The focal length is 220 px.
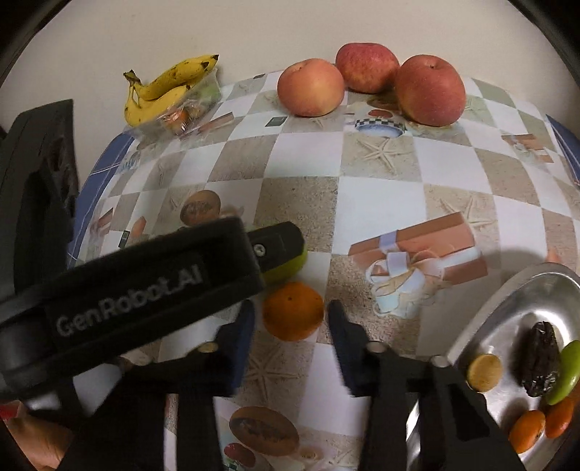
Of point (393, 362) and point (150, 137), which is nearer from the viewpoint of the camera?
point (393, 362)

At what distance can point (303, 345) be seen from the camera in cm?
13.6

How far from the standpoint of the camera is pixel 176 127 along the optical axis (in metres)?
0.275

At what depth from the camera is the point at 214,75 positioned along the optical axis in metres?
0.265

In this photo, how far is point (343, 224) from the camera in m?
0.155

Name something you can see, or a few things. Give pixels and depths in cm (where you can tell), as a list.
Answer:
- green fruit (290, 265)
- steel bowl (482, 326)
- orange (293, 311): 11.9 cm

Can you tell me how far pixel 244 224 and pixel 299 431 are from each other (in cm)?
16.5

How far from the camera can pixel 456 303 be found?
113mm

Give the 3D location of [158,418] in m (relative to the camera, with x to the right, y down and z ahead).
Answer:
(-0.042, 0.055, 0.047)

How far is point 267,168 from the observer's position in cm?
19.4

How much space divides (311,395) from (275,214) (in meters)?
0.136

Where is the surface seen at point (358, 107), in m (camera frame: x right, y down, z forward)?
(0.078, -0.159, 0.205)

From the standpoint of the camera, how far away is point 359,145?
175 millimetres

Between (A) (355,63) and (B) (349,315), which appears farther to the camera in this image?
(A) (355,63)

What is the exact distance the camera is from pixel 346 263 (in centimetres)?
14.7

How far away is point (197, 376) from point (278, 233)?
0.257 ft

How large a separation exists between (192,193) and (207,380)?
0.658 feet

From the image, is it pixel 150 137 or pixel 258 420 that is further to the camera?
pixel 150 137
